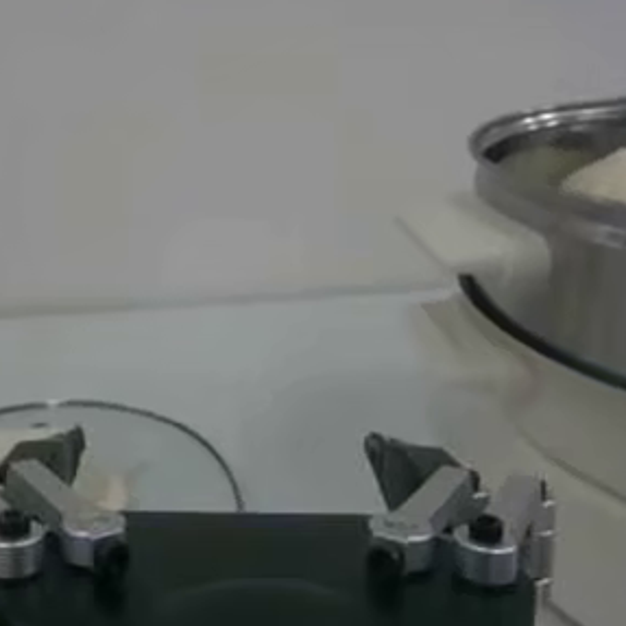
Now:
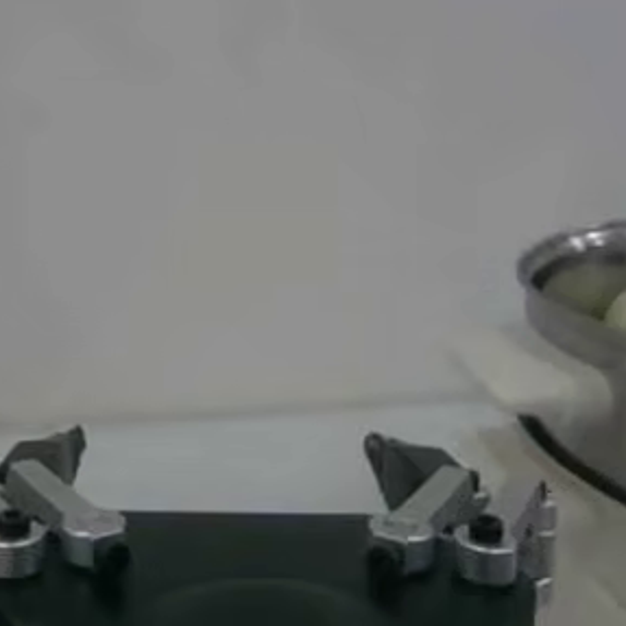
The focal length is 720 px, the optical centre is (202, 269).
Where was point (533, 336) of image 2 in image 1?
[479, 205]
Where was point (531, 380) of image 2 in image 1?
[473, 242]
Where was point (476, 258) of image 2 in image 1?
[434, 149]
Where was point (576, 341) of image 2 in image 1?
[522, 205]
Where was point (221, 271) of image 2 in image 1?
[180, 158]
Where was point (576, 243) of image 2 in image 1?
[530, 122]
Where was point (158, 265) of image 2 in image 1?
[115, 151]
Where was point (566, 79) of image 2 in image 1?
out of view
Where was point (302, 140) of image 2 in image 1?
[264, 23]
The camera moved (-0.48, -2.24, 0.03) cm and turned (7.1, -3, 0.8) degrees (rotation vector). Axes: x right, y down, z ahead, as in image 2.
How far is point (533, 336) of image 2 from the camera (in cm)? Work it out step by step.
Same point in image 1: (479, 205)
Lens distortion: small
Without the rotation = (479, 205) rotated by (-7.1, 3, -0.8) degrees = (522, 290)
Parallax in y = 290 − 336 = -46 px
Pixels from centre = 290 − 269 = 21 px
Depth = (focal length × move down − pixels from centre × move ahead) / parallax = (720 × (-2.24) − 21 × 0.03) / (-46) = (-1612.8 − 0.63) / (-46) = -1613.43 / (-46) = 35.1 cm
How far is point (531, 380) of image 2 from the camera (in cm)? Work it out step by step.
Same point in image 1: (473, 242)
Lens distortion: small
Without the rotation = (473, 242) rotated by (-7.1, 3, -0.8) degrees = (518, 328)
Parallax in y = 328 − 380 = -52 px
Pixels from centre = 328 − 269 = 59 px
Depth = (focal length × move down − pixels from centre × move ahead) / parallax = (720 × (-2.24) − 59 × 0.03) / (-52) = (-1612.8 − 1.77) / (-52) = -1614.57 / (-52) = 31.0 cm
